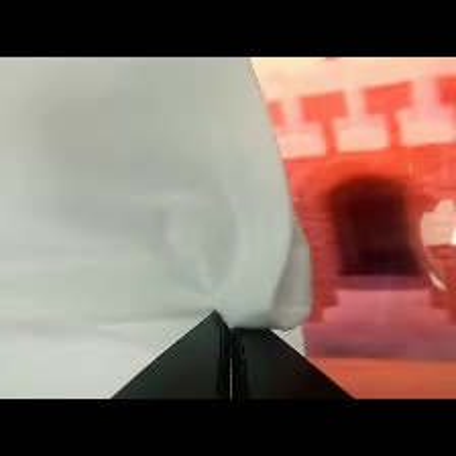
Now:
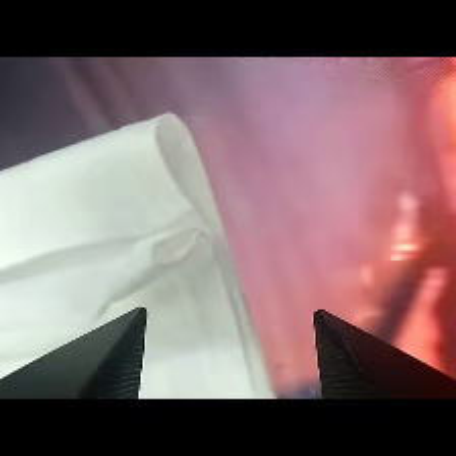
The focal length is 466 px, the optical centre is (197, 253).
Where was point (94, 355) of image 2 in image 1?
on the gripper
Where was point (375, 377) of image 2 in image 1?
on the gripper
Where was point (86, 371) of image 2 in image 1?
on the gripper
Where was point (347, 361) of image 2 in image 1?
on the gripper
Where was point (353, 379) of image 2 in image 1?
on the gripper
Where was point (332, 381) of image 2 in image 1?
on the gripper
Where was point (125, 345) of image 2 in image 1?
on the gripper
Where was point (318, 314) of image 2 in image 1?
on the gripper
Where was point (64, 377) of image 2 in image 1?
on the gripper
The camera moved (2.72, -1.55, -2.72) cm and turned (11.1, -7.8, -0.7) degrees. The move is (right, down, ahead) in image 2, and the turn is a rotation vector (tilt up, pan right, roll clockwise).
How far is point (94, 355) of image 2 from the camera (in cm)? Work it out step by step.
Match in image 1: it moves with the camera, so can't triangulate
Depth by eye ≈ 12.1 cm
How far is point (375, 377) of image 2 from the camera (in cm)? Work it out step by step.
Match in image 1: it moves with the camera, so can't triangulate
Depth by eye ≈ 12.0 cm
